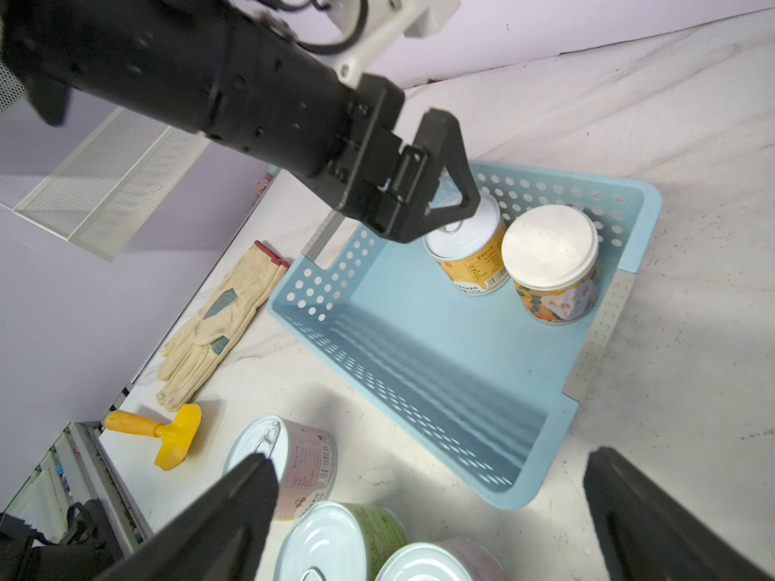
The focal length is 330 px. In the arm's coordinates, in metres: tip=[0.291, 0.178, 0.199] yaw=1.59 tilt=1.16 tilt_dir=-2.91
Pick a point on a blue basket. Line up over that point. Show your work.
Blue basket: at (474, 375)
Going straight down, the gripper lands at: (513, 502)
Gap right in the picture: about -0.039 m
Gap up in the picture: about 0.098 m
Picture right, in the arm's axes = (cos(yaw), sin(yaw)) = (cos(1.59), sin(1.59)) = (-0.019, 1.000)
Picture up, in the arm's axes = (-sin(yaw), cos(yaw)) = (-1.000, -0.019)
Move = gap right * picture right + gap up * picture up = -0.039 * (-0.019, 1.000) + 0.098 * (-1.000, -0.019) = (-0.097, -0.041) m
Goal = tip + move = (0.291, 0.178) + (-0.097, -0.041) = (0.194, 0.137) m
Length of the move = sqrt((-0.097)^2 + (-0.041)^2) = 0.105 m
Lined up before moving (within 0.02 m)? 0.105 >= 0.02, so no
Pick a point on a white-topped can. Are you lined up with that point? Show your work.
White-topped can: at (549, 245)
Going straight down, the gripper lands at: (513, 502)
Gap right in the picture: about 0.048 m
Gap up in the picture: about 0.145 m
Picture right, in the arm's axes = (cos(yaw), sin(yaw)) = (cos(1.59), sin(1.59)) = (-0.019, 1.000)
Picture up, in the arm's axes = (-sin(yaw), cos(yaw)) = (-1.000, -0.019)
Move = gap right * picture right + gap up * picture up = 0.048 * (-0.019, 1.000) + 0.145 * (-1.000, -0.019) = (-0.146, 0.045) m
Goal = tip + move = (0.291, 0.178) + (-0.146, 0.045) = (0.145, 0.223) m
Length of the move = sqrt((-0.146)^2 + 0.045^2) = 0.153 m
Lined up (within 0.02 m)? 0.153 >= 0.02, so no
